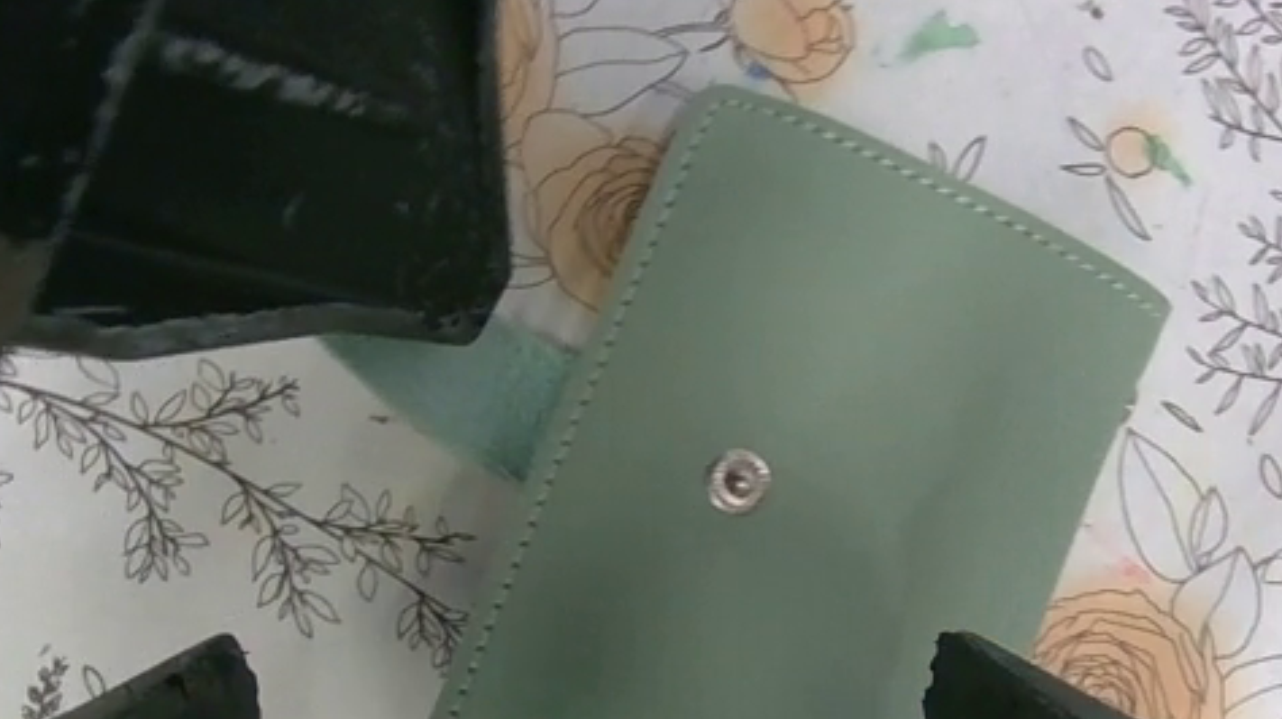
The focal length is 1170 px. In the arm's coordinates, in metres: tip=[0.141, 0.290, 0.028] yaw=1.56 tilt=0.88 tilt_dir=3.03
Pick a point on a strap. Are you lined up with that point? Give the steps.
Strap: pixel (480, 390)
Spot straight below the gripper: (585, 656)
Gap right in the picture ≈ -0.013 m
Gap up in the picture ≈ 0.036 m
Picture right, in the arm's axes = (cos(yaw), sin(yaw)) = (cos(1.56), sin(1.56)) = (0.011, 1.000)
Picture up, in the arm's axes = (-sin(yaw), cos(yaw)) = (-1.000, 0.011)
Move = gap right × picture right + gap up × picture up = -0.013 × (0.011, 1.000) + 0.036 × (-1.000, 0.011) = (-0.036, -0.013) m
New position = tip + move = (0.141, 0.290) + (-0.036, -0.013) = (0.105, 0.277) m
Length of the move = √((-0.036)² + (-0.013)²) = 0.038 m
Lined up (within 0.02 m)? 0.038 ≥ 0.02, so no
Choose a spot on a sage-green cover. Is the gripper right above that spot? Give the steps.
Sage-green cover: pixel (861, 328)
Spot straight below the gripper: (585, 656)
Gap right in the picture ≈ 0.039 m
Gap up in the picture ≈ 0.044 m
Picture right, in the arm's axes = (cos(yaw), sin(yaw)) = (cos(1.56), sin(1.56)) = (0.011, 1.000)
Picture up, in the arm's axes = (-sin(yaw), cos(yaw)) = (-1.000, 0.011)
Move = gap right × picture right + gap up × picture up = 0.039 × (0.011, 1.000) + 0.044 × (-1.000, 0.011) = (-0.044, 0.039) m
New position = tip + move = (0.141, 0.290) + (-0.044, 0.039) = (0.097, 0.329) m
Length of the move = √((-0.044)² + 0.039²) = 0.059 m
Lined up (within 0.02 m)? 0.059 ≥ 0.02, so no
